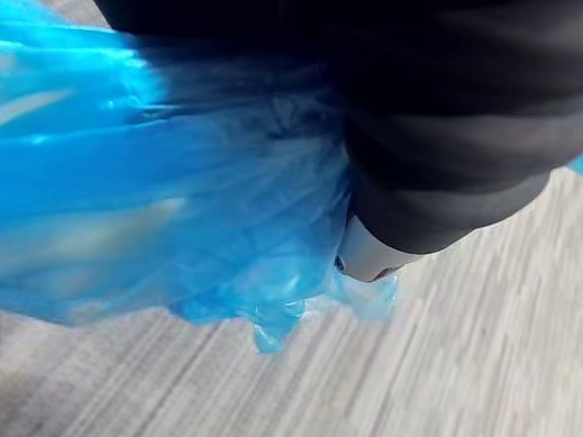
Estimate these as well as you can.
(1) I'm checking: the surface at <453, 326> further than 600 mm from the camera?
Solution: yes
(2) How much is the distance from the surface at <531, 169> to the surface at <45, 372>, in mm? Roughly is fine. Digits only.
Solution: 686
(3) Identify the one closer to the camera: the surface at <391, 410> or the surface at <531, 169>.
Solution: surface at <531, 169>
